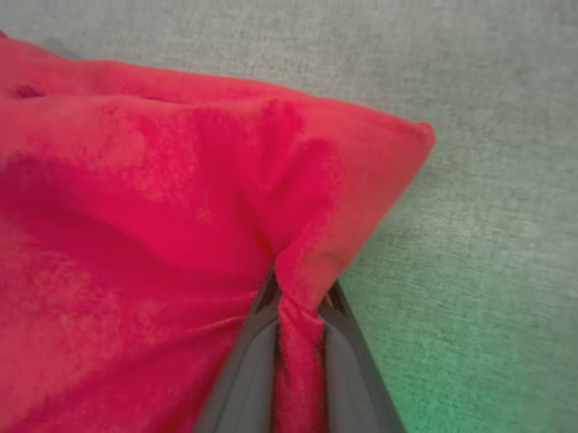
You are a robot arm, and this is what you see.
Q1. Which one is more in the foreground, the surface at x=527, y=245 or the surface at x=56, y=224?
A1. the surface at x=527, y=245

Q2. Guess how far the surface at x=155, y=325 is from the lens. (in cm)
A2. 9.5 cm

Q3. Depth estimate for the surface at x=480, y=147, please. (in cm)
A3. 9.4 cm

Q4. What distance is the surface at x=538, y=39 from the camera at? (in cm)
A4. 9.5 cm

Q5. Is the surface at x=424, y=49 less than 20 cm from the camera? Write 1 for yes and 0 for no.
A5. 1

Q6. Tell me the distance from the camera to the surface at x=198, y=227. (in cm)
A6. 9.6 cm

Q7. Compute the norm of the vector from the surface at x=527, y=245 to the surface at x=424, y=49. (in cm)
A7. 7.3 cm

